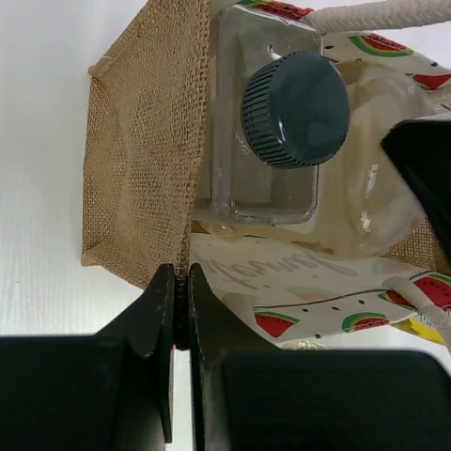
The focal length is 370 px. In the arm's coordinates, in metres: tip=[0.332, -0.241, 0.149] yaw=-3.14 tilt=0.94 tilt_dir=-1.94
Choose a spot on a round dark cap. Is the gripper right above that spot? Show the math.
Round dark cap: at (295, 117)
Where the gripper would land: (101, 250)
Gap right in the image: about 0.015 m
Gap up in the image: about 0.052 m
Image right, in the arm's axes = (cos(yaw), sin(yaw)) = (cos(-3.14), sin(-3.14)) = (-1.000, -0.002)
Image up, in the arm's axes = (-sin(yaw), cos(yaw)) = (0.002, -1.000)
Move = gap right * image right + gap up * image up = 0.015 * (-1.000, -0.002) + 0.052 * (0.002, -1.000) = (-0.015, -0.052) m
Target = tip + move = (0.332, -0.241) + (-0.015, -0.052) = (0.317, -0.293) m
Length of the move = sqrt((-0.015)^2 + (-0.052)^2) = 0.054 m
Lined up (within 0.02 m)? 0.054 >= 0.02, so no
